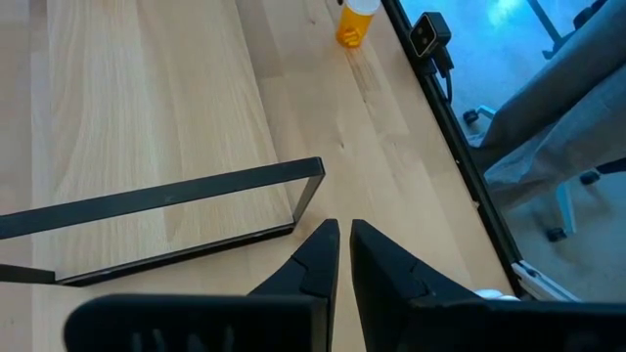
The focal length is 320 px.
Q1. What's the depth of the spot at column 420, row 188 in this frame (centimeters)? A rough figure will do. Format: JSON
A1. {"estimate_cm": 39}

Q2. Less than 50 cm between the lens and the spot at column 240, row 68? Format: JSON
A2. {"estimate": true}

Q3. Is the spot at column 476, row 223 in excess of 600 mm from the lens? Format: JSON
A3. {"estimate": false}

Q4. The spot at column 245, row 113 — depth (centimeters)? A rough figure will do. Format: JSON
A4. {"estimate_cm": 33}

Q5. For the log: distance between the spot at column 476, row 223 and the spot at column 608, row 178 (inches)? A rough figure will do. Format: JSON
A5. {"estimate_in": 67}

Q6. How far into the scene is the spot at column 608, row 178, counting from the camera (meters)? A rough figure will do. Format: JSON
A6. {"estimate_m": 1.55}

